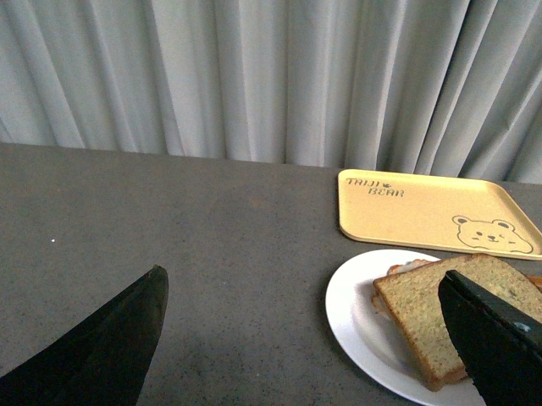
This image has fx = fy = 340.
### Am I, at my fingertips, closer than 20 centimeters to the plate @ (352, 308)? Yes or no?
no

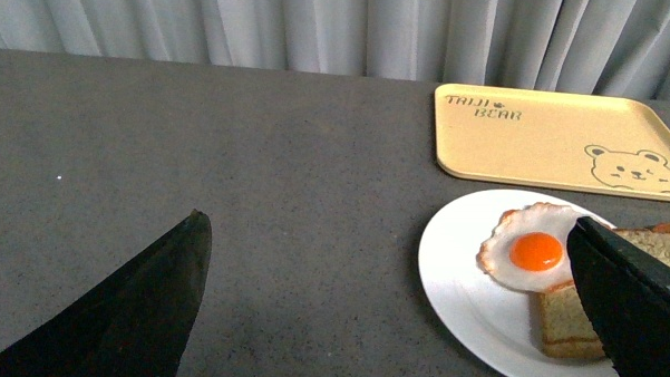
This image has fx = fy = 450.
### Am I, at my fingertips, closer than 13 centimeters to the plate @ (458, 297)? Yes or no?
no

